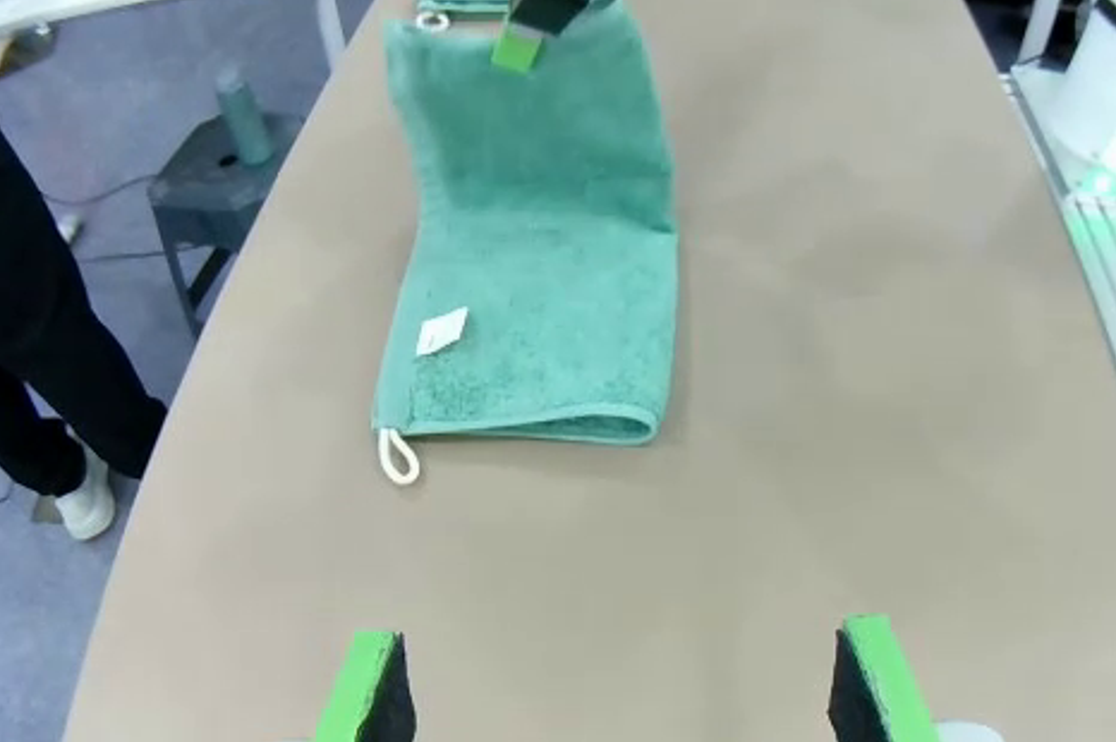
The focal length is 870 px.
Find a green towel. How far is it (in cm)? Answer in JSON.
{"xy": [544, 235], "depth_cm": 56.3}
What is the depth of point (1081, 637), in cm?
40.4
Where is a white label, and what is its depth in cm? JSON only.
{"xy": [439, 331], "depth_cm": 52.1}
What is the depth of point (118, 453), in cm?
127.0
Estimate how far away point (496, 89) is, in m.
0.48
